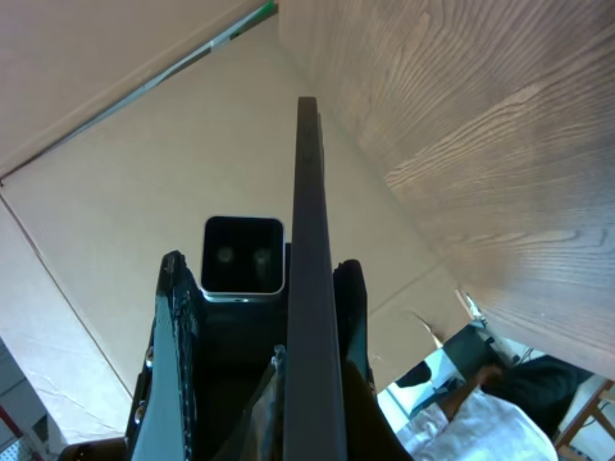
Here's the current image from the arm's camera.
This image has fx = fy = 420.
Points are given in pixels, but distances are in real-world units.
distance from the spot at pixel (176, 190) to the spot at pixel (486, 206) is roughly 0.627 m
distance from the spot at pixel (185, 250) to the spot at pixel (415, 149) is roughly 0.522 m
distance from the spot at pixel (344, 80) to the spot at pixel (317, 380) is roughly 0.719 m
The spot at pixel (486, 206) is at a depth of 0.571 m.
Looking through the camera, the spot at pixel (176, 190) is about 0.902 m away.
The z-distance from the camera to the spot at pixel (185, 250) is 0.894 m.
